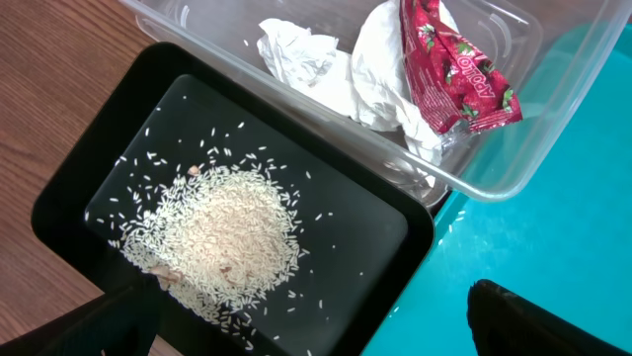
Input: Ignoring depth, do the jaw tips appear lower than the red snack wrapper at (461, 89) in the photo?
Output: yes
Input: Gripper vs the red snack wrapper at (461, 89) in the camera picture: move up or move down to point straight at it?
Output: up
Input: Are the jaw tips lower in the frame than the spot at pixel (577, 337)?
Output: no
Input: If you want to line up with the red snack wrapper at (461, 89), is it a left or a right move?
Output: right
